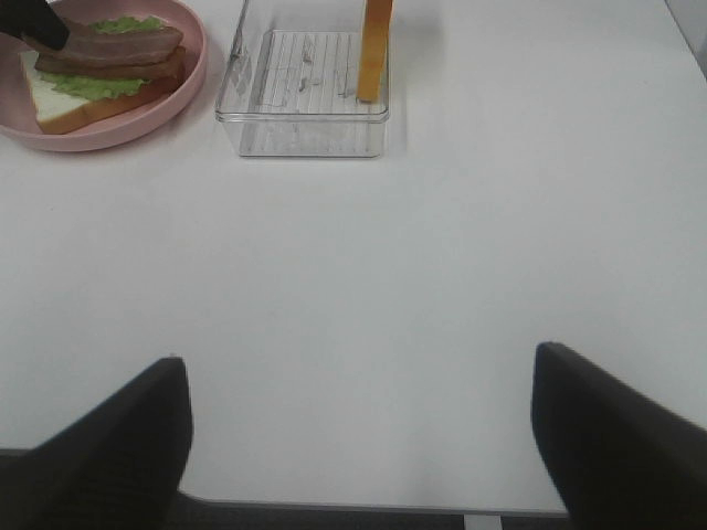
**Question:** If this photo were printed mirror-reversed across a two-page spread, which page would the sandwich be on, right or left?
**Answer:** right

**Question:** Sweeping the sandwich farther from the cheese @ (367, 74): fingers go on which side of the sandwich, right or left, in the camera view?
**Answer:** right

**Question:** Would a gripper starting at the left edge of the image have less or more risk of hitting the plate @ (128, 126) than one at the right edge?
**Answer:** more

